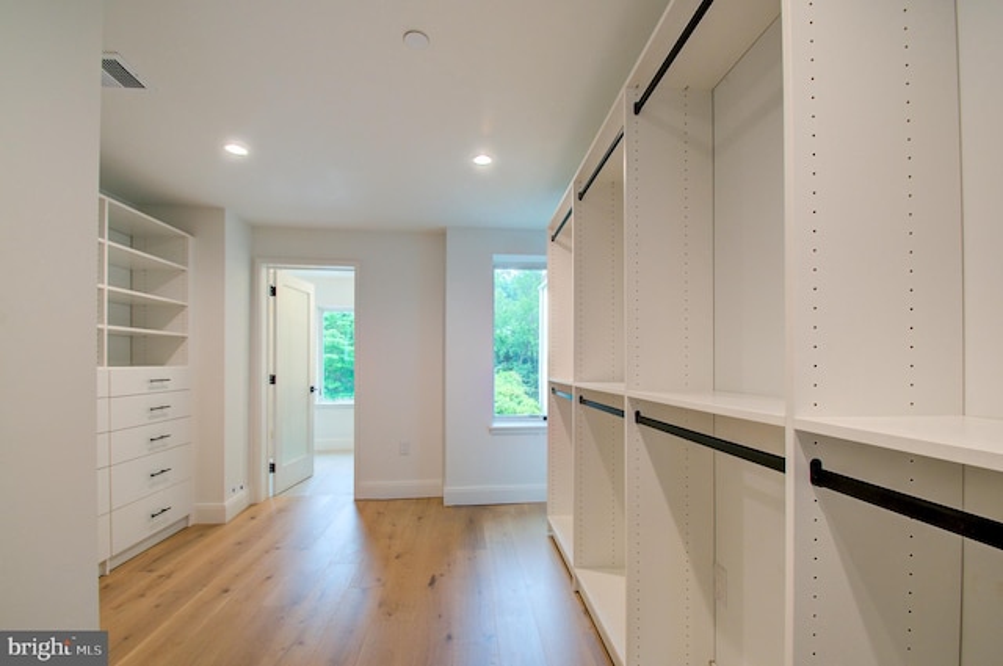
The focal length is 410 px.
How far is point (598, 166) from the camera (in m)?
1.909
